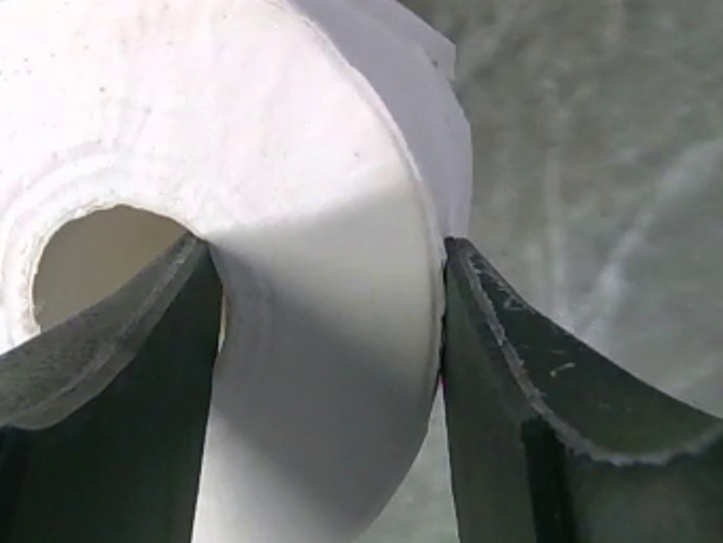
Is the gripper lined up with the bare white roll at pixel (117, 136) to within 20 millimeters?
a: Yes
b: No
b
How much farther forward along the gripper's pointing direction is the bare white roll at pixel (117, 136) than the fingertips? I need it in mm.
6 millimeters
